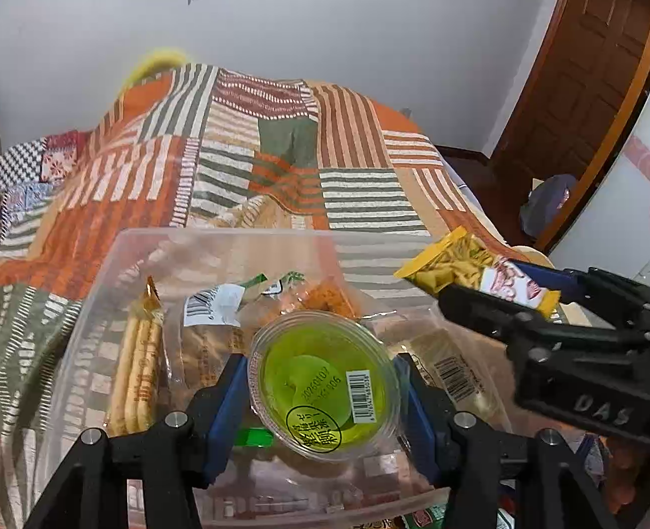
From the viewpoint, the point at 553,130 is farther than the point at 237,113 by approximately 96.4cm.
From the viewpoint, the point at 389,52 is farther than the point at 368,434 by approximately 117.2cm.
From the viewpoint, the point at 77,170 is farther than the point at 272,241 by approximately 23.5cm.
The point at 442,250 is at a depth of 15.6cm.
